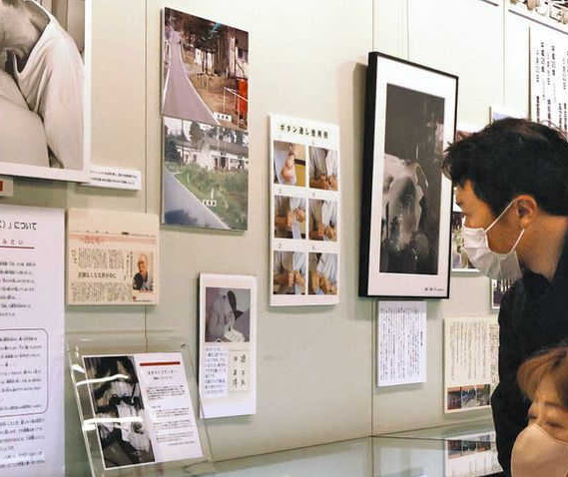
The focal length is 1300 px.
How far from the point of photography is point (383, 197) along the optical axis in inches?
148

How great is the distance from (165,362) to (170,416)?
125 millimetres

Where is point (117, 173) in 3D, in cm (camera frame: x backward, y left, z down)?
(-285, 36, -14)

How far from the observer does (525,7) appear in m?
4.61

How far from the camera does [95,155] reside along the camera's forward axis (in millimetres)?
2810

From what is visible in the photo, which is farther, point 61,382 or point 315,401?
point 315,401

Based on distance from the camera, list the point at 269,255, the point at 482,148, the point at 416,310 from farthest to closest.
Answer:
the point at 416,310 → the point at 269,255 → the point at 482,148

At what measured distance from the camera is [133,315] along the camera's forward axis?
2.91 meters

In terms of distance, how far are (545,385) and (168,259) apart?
1434 millimetres

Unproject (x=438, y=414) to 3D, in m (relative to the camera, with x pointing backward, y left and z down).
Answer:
(-4.10, -0.49, 0.56)

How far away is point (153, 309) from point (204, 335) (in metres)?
0.17

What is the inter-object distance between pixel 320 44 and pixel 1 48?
1228 millimetres

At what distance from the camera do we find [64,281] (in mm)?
2711

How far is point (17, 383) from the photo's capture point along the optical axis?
2582mm

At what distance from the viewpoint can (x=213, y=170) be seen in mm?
3146

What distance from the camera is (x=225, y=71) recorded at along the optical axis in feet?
10.5

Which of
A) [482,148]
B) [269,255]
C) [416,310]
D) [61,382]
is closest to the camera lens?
[482,148]

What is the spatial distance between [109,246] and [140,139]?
0.90 ft

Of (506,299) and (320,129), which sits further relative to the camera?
(320,129)

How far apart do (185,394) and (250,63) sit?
872 millimetres

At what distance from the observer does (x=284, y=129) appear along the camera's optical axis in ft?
11.2

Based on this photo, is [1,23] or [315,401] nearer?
[1,23]

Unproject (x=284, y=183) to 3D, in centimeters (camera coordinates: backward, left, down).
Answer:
(-339, 0, -14)
